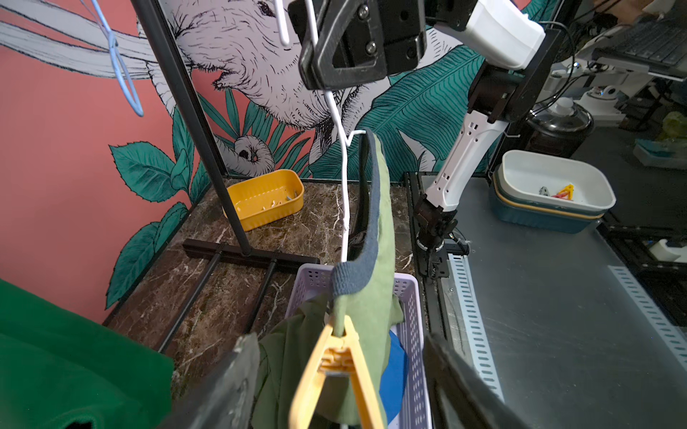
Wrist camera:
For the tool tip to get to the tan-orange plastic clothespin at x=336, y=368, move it 0.0 inches left, 0.6 inches down and 0.0 inches forward.
